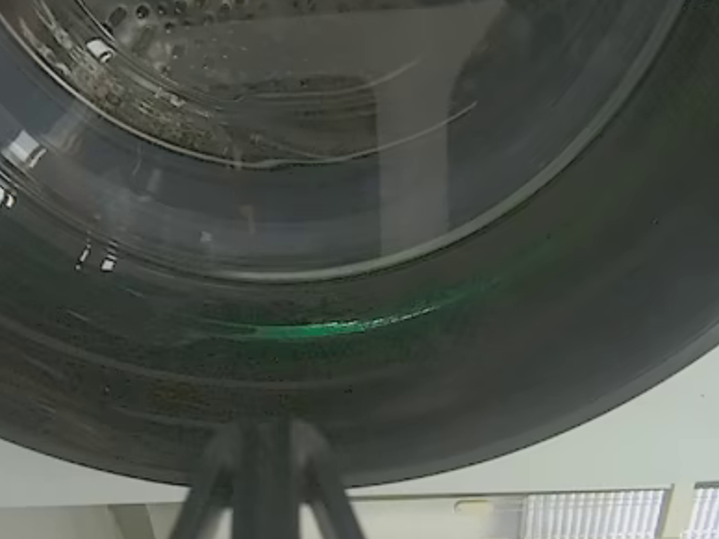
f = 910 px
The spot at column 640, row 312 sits 376 millimeters from the camera.
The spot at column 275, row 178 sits 410 millimeters from the camera.
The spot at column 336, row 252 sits 412 millimeters from the camera.
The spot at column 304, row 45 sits 394 millimeters from the camera.
